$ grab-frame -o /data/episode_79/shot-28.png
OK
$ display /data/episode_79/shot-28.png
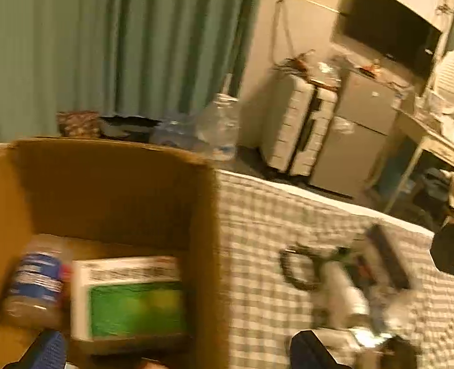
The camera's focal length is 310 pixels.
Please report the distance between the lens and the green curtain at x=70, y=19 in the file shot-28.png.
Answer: ~125.0cm
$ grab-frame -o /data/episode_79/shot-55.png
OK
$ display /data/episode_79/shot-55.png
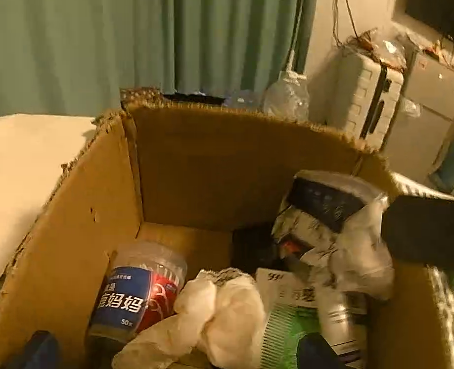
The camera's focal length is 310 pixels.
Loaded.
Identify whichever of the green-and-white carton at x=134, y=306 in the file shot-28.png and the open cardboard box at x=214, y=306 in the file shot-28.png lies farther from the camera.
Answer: the green-and-white carton
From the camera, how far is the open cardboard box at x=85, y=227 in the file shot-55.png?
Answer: ~18.1cm
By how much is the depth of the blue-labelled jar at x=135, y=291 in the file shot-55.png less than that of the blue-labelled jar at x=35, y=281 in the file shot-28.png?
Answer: 3.7cm
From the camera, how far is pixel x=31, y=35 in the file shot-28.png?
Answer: ~87.9cm
